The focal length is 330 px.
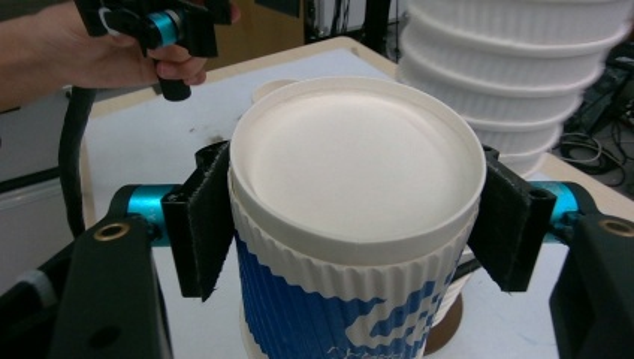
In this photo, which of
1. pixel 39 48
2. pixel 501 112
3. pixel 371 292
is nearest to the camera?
pixel 371 292

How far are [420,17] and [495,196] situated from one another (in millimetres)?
79

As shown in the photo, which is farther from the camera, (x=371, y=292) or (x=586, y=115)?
(x=586, y=115)

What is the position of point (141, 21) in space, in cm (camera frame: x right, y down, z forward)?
(-8.7, -7.8, 15.9)

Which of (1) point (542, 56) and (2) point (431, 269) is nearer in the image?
(2) point (431, 269)

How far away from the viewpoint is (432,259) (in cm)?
6.8

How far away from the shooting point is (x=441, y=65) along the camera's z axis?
0.123 meters

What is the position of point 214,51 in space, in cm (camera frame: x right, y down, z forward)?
(-5.4, -6.7, 16.9)

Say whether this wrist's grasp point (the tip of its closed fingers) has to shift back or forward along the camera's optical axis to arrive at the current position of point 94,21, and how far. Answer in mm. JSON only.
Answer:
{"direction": "forward", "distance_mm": 57}

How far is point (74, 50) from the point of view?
23.2 centimetres

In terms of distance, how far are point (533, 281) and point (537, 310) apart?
29mm

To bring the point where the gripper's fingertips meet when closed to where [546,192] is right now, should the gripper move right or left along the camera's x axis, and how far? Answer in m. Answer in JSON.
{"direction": "right", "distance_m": 0.042}

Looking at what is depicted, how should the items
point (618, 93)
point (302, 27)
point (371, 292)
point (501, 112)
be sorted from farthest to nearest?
point (302, 27) → point (618, 93) → point (501, 112) → point (371, 292)

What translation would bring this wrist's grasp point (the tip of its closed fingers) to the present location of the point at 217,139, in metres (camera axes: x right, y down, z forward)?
(-0.155, -0.064, 0.364)

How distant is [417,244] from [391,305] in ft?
0.056

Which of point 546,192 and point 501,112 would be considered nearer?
point 546,192

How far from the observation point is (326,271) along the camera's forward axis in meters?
0.065

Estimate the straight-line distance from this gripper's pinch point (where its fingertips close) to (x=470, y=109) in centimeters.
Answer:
6.2

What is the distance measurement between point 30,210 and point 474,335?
157.3 centimetres

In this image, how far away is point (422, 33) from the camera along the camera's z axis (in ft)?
0.416

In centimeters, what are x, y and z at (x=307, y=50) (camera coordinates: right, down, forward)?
(-2.1, -27.9, 70.3)

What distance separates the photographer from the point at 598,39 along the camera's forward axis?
0.104 m

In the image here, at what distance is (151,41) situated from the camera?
15.9 centimetres

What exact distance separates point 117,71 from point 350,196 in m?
0.263

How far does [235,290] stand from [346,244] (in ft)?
0.915

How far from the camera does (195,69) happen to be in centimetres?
25.6

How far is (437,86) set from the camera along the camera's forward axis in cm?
13.0
